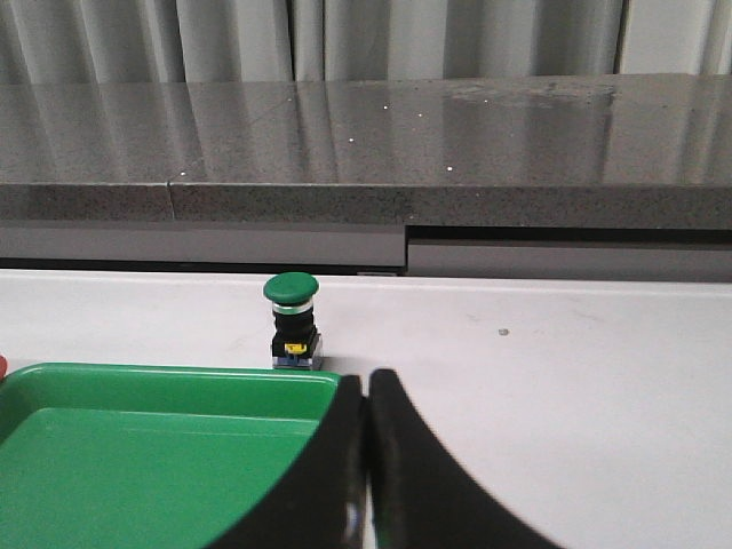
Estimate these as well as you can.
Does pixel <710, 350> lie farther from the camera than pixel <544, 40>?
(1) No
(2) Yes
1
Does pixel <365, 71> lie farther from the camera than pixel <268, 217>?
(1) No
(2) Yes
2
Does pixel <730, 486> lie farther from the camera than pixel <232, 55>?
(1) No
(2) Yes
1
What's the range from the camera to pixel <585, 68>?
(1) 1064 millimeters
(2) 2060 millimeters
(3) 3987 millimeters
1
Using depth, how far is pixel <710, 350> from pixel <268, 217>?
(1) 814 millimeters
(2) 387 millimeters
2
